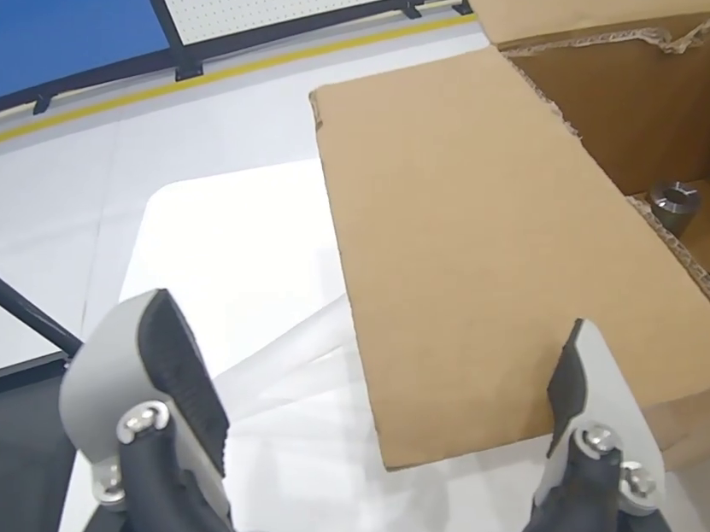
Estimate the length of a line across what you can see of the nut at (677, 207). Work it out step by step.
Physical size ≈ 3.3 cm
Opposite edges: (652, 191), (692, 217)
Apparent size = √((692 − 652)² + (217 − 191)²) = 48 px
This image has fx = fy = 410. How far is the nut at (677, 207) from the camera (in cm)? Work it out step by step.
Depth = focal length × physical size / apparent size = 410 × 3.3 / 48 = 28.2 cm
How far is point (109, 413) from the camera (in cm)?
7.9
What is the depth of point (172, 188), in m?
0.456
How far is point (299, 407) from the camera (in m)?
0.295
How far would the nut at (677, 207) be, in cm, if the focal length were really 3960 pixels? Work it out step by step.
Depth = focal length × physical size / apparent size = 3960 × 3.3 / 48 = 272.2 cm
